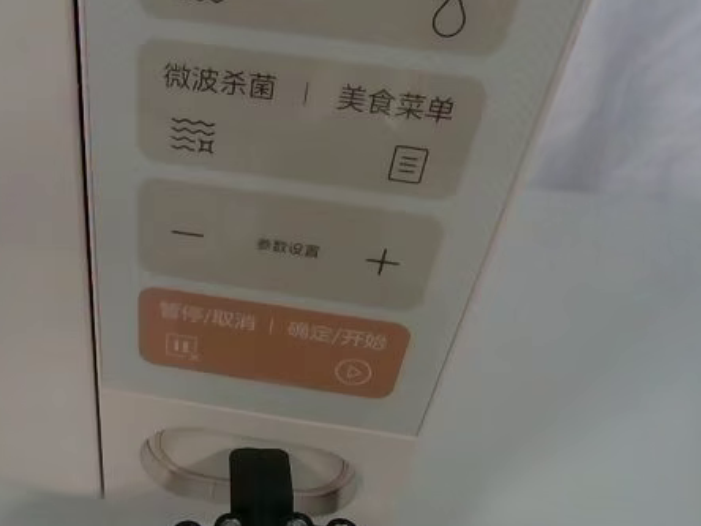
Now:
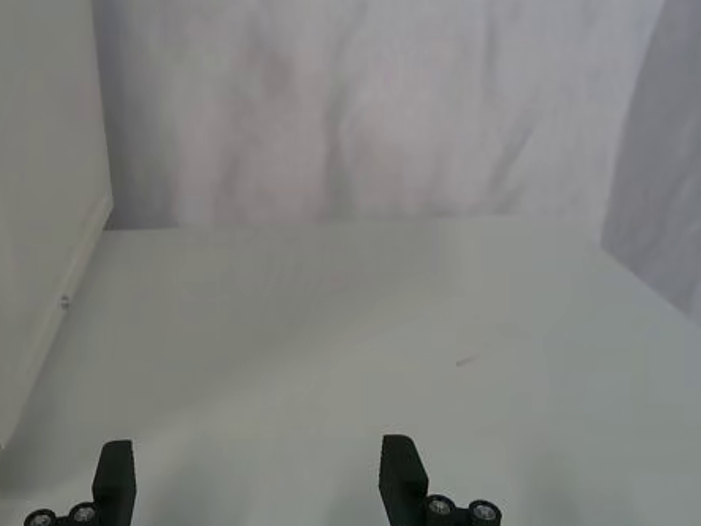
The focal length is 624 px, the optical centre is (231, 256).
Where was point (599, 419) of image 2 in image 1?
out of view
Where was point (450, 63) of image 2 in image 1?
out of view
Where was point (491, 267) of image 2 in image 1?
out of view
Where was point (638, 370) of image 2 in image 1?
out of view
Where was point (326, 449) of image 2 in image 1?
out of view
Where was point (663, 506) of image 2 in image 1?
out of view
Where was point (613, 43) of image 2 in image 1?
out of view
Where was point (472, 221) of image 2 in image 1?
out of view
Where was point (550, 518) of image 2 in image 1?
out of view
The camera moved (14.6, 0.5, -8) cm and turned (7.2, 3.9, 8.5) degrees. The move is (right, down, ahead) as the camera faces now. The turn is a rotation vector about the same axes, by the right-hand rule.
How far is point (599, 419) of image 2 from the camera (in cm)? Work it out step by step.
Match in image 1: out of view, so can't triangulate
Depth by eye ≈ 29.7 cm
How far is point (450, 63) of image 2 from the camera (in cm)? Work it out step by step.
Match in image 1: out of view, so can't triangulate
Depth by eye ≈ 51.0 cm
